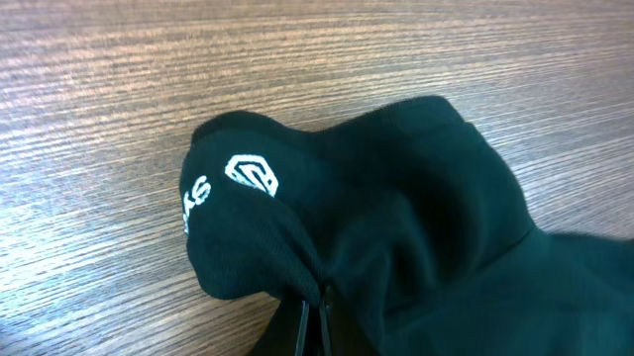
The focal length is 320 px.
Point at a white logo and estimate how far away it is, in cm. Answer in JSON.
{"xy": [248, 169], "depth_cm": 12.6}
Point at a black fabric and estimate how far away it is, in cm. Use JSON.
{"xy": [394, 219], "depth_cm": 14.5}
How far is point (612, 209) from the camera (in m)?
0.22
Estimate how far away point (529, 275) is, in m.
0.17
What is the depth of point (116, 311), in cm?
11.3
